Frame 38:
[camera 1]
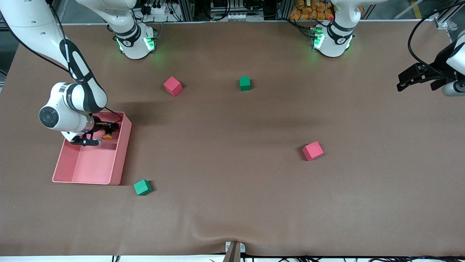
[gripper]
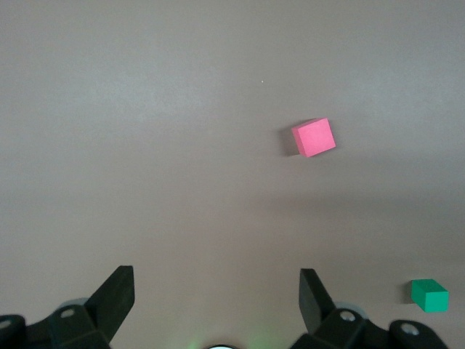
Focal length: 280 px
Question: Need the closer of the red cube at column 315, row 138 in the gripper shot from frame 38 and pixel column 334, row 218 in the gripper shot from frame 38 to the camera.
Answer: the red cube at column 315, row 138 in the gripper shot from frame 38

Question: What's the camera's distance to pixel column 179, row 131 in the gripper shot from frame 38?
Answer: 598 millimeters

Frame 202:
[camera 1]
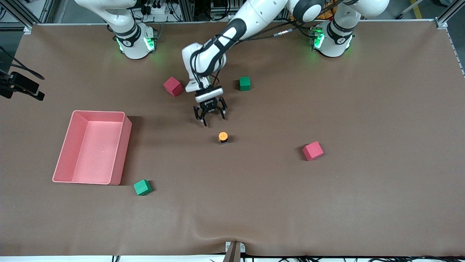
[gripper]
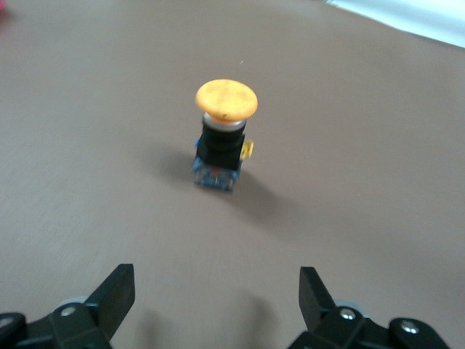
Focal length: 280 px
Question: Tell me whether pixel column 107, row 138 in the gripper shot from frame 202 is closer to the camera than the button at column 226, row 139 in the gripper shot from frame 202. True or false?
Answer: false

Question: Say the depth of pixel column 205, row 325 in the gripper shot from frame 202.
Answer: 156 millimeters

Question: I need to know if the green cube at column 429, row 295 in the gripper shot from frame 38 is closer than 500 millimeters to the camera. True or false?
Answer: false

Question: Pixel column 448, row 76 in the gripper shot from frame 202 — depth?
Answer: 393 millimeters

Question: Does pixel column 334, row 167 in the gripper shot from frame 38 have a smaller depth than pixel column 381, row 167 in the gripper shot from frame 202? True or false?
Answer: false

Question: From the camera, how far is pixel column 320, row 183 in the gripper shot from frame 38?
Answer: 617 millimeters

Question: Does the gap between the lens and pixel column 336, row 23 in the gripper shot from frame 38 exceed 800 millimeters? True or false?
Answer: false

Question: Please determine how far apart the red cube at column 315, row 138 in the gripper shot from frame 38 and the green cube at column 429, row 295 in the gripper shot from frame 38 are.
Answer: 439 millimeters

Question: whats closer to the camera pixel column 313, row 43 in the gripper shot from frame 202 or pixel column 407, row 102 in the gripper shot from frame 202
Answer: pixel column 407, row 102 in the gripper shot from frame 202

